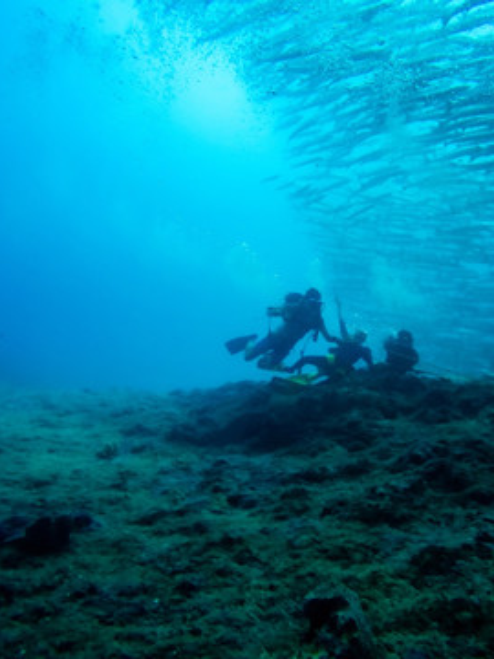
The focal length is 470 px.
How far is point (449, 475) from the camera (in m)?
3.244
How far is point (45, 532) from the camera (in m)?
2.820
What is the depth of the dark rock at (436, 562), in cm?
235.6
